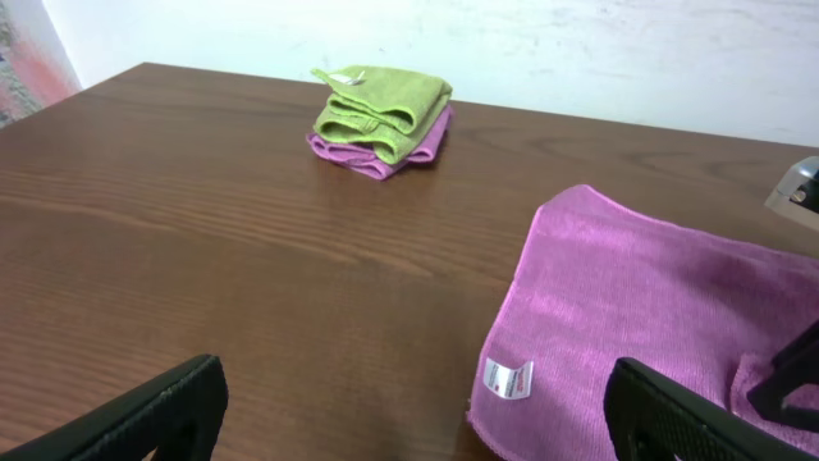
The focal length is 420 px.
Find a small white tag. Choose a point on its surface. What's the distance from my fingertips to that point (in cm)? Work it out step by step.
Where the fingertips would meet: at (408, 378), depth ≈ 9.5 cm
Small white tag: at (507, 382), depth ≈ 26.2 cm
Forward = object depth − fingertip depth = 26.2 − 9.5 = 16.7 cm
Right of the fingertips ≈ 6.1 cm
Down from the fingertips ≈ 6.2 cm
Distance = √(forward² + right² + down²) = √(16.7² + 6.1² + 6.2²) = 18.8 cm
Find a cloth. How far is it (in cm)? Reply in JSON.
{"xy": [667, 295], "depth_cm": 32.6}
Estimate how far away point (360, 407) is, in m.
0.246
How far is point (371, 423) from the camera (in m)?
0.240
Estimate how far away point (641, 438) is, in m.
0.082
